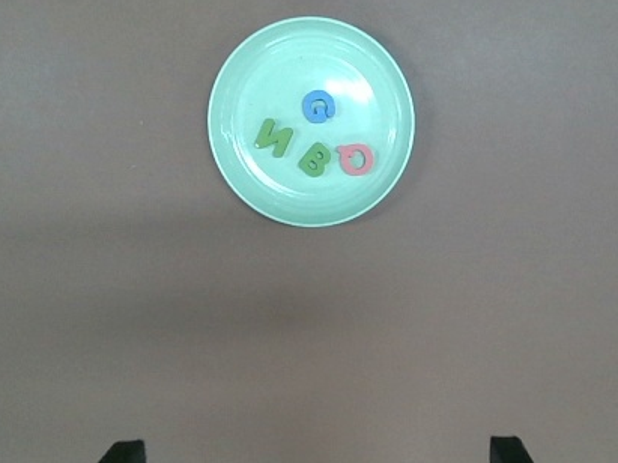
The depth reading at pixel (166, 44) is 0.585 metres.
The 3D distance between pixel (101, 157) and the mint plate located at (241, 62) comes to 0.177 metres.
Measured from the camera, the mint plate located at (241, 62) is 0.563 metres away.
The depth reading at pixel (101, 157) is 0.612 metres.
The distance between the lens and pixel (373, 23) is 0.560 metres.
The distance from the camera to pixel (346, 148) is 0.580 metres.
